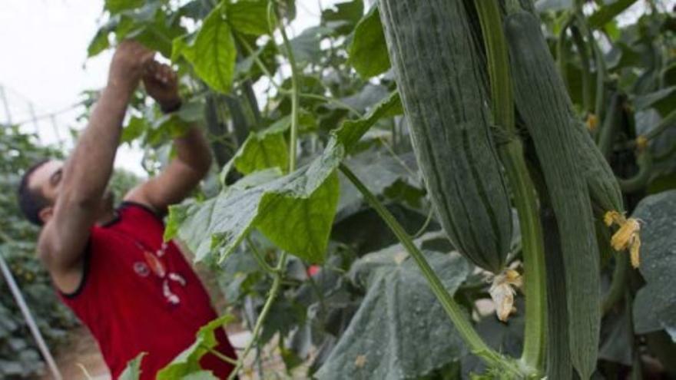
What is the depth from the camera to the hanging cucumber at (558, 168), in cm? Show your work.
Edges: (518, 11), (595, 371)
Actual size across the view ≈ 26.8 cm
Size in the image = sqrt((595 - 518)^2 + (371 - 11)^2) = 368 px
Focal length ≈ 700 px
Depth = focal length * actual size / size in the image = 700 * 26.8 / 368 = 51.0 cm
